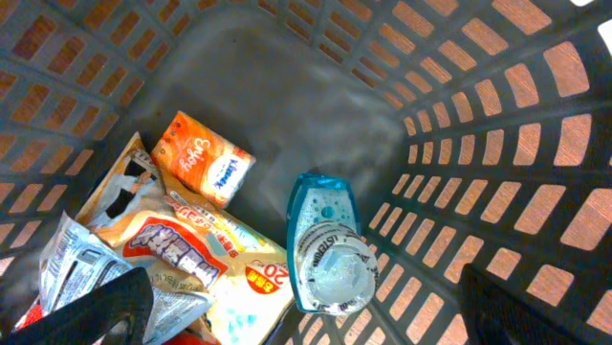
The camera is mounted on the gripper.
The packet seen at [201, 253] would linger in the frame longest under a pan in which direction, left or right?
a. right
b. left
b.
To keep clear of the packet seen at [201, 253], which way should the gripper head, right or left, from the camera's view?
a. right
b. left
a.
